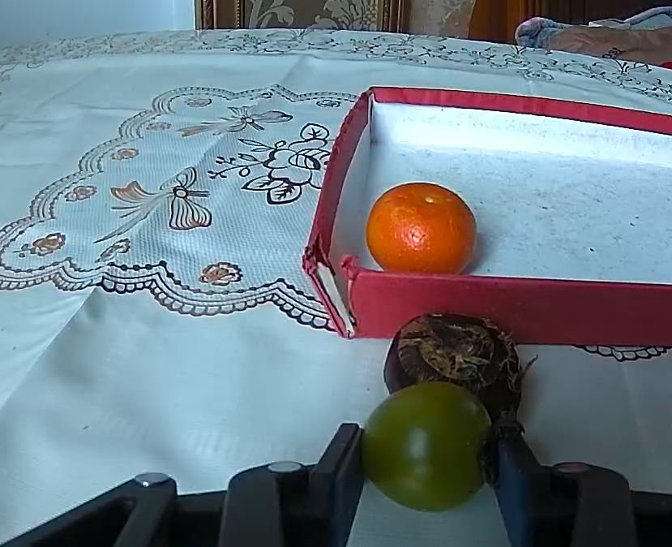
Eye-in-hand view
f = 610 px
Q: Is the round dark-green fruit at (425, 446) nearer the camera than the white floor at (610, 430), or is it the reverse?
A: The round dark-green fruit is closer.
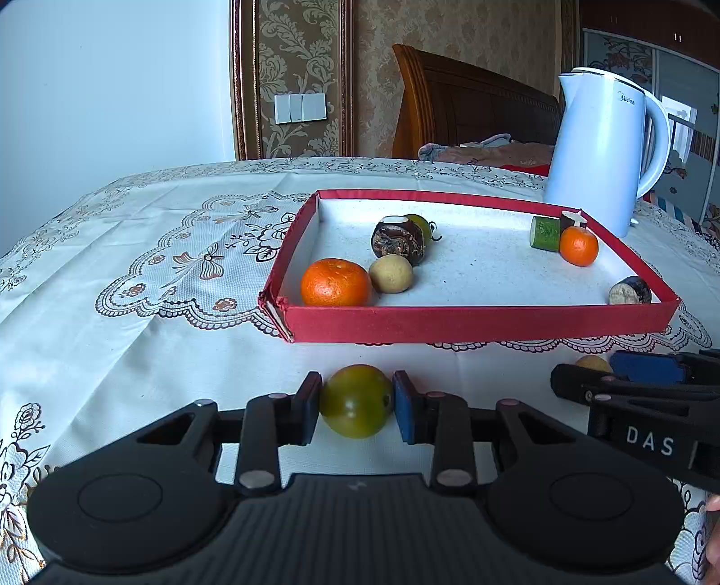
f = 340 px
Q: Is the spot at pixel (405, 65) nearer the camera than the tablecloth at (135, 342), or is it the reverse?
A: The tablecloth at (135, 342) is closer.
